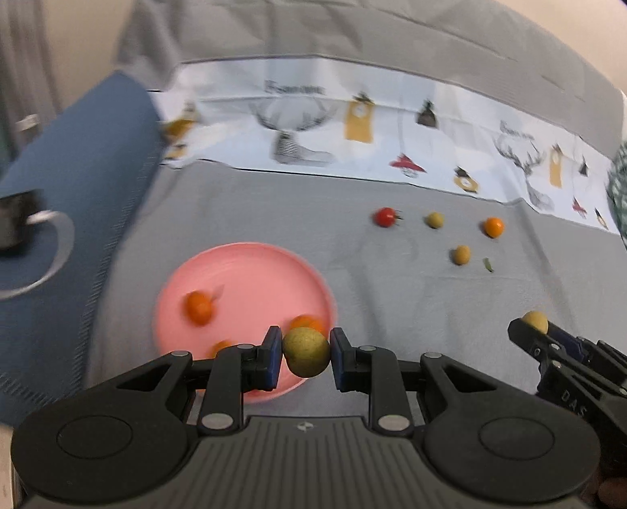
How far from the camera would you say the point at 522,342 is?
180 mm

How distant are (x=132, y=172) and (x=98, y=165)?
0.287ft

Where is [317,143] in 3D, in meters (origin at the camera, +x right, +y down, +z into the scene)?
(0.008, -0.228, 0.587)

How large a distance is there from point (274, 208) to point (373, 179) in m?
0.202

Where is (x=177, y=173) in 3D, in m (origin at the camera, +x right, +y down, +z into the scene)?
(-0.241, -0.146, 0.483)

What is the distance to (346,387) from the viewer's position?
0.324ft

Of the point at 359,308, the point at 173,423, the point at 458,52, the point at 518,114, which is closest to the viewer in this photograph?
the point at 173,423

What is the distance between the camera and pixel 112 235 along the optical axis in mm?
339

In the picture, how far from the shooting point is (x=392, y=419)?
60 millimetres

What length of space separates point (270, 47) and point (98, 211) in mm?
458

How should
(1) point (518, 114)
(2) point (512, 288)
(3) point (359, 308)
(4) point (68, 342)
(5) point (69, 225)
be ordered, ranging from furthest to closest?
(1) point (518, 114), (2) point (512, 288), (3) point (359, 308), (5) point (69, 225), (4) point (68, 342)

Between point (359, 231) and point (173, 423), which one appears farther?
point (359, 231)

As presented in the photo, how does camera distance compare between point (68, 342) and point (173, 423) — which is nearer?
point (173, 423)

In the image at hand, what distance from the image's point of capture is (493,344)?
0.351m

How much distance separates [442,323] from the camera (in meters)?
0.366

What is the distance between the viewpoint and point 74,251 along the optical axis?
0.814 ft

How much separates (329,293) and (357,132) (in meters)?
0.403

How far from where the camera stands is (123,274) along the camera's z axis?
0.324 metres

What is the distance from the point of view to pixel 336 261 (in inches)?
16.37

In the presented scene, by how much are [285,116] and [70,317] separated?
0.542 m

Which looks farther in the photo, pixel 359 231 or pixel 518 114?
pixel 518 114

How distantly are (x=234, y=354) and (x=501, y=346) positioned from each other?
0.399m

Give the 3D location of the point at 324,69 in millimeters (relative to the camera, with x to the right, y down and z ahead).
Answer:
(24, -384, 537)
